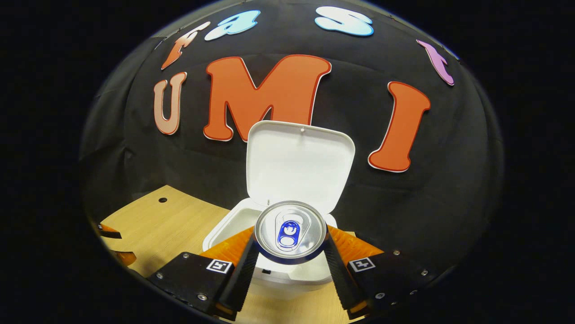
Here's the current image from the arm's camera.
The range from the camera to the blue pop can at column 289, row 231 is 10.9 cm.
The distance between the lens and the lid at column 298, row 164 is 25.8 cm.
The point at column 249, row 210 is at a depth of 28.4 cm.
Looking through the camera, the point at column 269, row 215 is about 11.9 cm away.
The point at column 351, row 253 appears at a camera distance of 7.9 cm.
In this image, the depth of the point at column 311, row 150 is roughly 24.2 cm.
